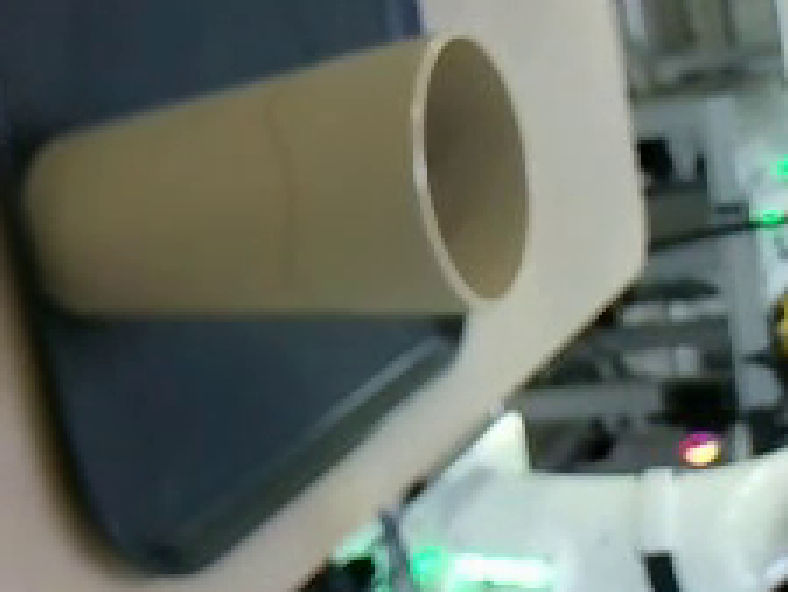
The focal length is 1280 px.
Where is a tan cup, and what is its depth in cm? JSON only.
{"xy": [355, 183], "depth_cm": 35.1}
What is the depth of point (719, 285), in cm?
227.8
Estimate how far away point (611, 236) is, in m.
1.007
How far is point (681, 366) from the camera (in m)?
2.671
